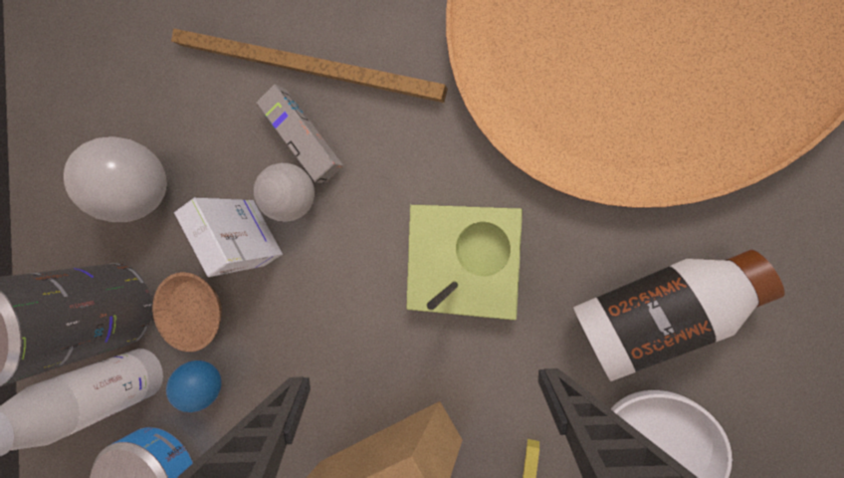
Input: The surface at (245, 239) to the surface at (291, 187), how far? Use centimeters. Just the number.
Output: 5.3
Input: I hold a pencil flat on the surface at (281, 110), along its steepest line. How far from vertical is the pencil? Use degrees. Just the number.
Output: 90
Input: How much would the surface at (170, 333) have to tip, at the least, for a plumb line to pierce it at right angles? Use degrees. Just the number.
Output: 57
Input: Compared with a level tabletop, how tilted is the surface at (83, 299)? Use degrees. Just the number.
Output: 90
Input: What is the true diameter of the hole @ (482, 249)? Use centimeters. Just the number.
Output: 3.7
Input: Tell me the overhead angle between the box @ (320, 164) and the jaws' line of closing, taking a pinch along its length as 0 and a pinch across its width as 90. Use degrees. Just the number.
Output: 53
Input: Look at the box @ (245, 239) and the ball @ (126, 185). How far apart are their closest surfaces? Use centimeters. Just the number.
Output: 5.3
